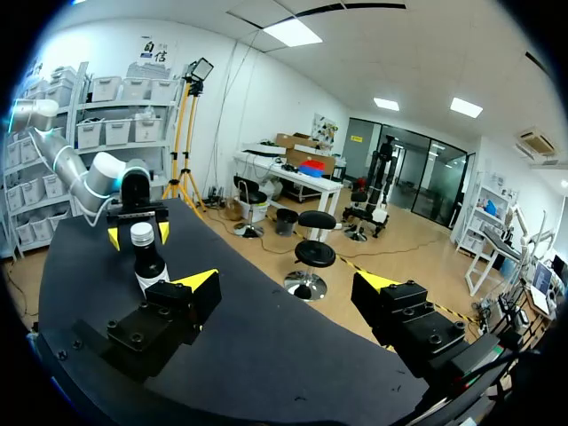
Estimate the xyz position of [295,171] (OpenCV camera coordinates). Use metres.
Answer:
(0.083, -0.463, 2.125)

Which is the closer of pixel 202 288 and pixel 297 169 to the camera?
pixel 202 288

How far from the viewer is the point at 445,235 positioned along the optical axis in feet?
10.40

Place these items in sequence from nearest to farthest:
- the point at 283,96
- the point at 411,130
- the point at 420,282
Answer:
the point at 420,282 < the point at 283,96 < the point at 411,130

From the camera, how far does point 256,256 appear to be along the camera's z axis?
1.75m

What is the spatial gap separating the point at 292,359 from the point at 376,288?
288 mm

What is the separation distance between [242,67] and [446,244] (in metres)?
4.79

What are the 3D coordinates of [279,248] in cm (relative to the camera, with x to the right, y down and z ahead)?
(-10.2, 38.4, 196.3)

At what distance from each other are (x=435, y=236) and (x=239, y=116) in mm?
4300

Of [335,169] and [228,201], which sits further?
[335,169]

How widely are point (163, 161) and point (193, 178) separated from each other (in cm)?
56.5

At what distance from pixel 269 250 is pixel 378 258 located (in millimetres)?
1334

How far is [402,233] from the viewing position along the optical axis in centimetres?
292.5

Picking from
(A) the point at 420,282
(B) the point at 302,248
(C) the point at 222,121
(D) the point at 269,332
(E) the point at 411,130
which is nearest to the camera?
(D) the point at 269,332

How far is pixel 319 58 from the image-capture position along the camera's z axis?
2.19 metres

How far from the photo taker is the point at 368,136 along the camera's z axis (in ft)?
15.51

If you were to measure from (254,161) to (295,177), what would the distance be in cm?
64.1

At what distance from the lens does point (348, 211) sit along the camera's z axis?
2.85m

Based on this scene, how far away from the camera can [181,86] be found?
1353mm

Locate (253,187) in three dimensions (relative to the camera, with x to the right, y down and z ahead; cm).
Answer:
(-34.4, -23.5, 179.0)

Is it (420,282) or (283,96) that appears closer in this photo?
(420,282)

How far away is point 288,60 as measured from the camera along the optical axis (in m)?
2.43

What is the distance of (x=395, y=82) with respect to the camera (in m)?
2.20
